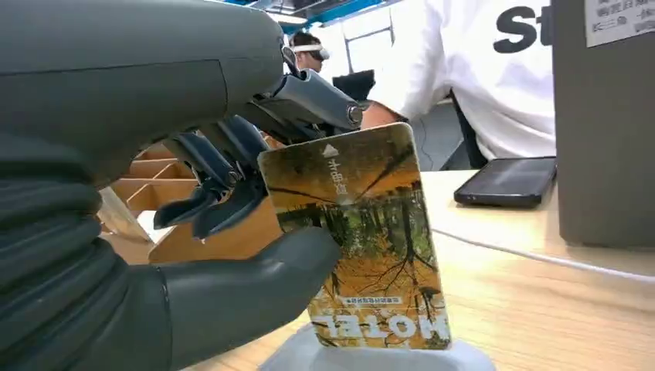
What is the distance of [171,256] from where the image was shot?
188 millimetres

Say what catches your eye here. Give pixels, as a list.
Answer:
- card (359, 239)
- sensor (385, 356)

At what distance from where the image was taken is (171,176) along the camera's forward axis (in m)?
0.288
